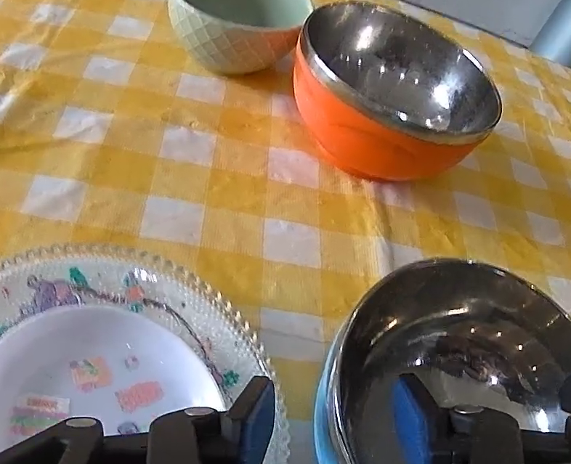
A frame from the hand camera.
How far back from the lens is pixel (246, 6)? 38 cm
Pixel (306, 162) closer than 70 cm to the lens? (yes/no) Yes
depth of pixel (111, 316) 21 cm
How far does pixel (48, 3) lie from the point of view of this shot? 37 cm
What's the camera's distance to pixel (195, 19)? 31 cm
Tell me how far into the scene pixel (548, 97) sits, measured from the camera. 51 cm
Tell me the distance from the viewpoint to pixel (444, 338). 20 cm
